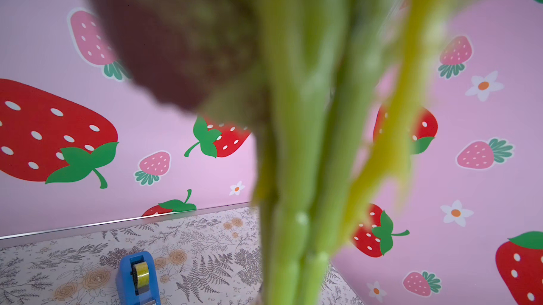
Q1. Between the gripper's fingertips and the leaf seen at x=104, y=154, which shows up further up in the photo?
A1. the leaf seen at x=104, y=154

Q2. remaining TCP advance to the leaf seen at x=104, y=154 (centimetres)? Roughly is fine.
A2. 29 centimetres

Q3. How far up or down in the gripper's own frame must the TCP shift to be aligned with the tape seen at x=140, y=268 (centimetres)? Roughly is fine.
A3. down by 23 centimetres

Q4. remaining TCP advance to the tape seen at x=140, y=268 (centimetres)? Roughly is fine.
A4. 20 centimetres

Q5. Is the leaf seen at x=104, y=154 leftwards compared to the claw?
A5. yes

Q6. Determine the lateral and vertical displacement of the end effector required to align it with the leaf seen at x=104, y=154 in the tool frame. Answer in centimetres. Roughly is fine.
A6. left by 33 centimetres, down by 5 centimetres

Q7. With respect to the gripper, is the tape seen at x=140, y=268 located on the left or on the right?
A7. left

